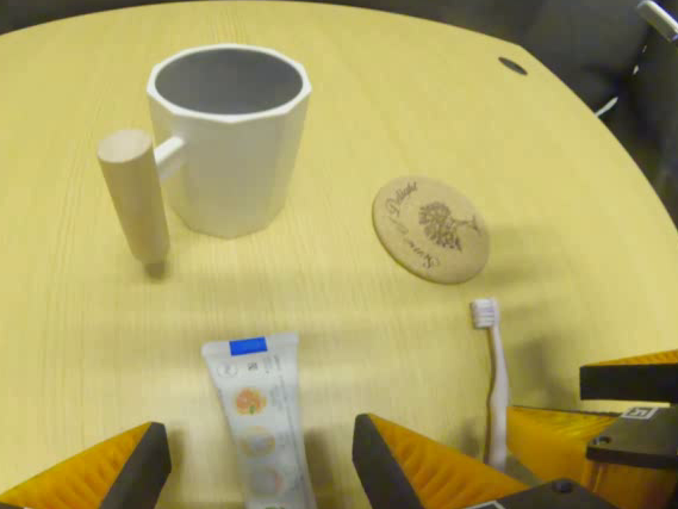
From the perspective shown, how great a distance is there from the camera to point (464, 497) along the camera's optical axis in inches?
3.27

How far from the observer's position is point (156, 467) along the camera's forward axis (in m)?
0.108

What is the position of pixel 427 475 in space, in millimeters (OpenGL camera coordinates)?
(32, -76, -98)

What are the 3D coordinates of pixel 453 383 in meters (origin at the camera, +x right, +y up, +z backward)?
(0.069, -0.081, -0.202)

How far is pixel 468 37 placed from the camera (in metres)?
0.578

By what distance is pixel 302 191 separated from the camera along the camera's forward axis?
25.1cm

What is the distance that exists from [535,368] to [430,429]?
9.3cm

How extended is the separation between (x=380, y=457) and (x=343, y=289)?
119mm

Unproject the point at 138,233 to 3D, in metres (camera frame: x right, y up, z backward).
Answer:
(-0.085, 0.011, -0.147)

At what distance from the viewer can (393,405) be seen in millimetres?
187

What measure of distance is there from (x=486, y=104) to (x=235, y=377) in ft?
1.430

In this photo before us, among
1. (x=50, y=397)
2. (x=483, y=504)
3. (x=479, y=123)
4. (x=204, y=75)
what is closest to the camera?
(x=483, y=504)

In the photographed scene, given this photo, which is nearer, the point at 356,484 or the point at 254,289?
the point at 356,484

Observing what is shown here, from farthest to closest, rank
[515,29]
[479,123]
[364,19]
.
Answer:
[515,29] → [364,19] → [479,123]

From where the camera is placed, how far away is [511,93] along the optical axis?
1.518 feet

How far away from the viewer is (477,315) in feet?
0.739

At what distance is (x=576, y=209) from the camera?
13.37 inches

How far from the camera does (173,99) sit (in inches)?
6.79

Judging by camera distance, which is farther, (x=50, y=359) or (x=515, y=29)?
(x=515, y=29)

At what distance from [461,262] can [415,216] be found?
4.7 centimetres

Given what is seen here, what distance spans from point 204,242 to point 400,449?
0.164 metres

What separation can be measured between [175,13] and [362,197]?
1.474 feet

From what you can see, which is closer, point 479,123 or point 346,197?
point 346,197
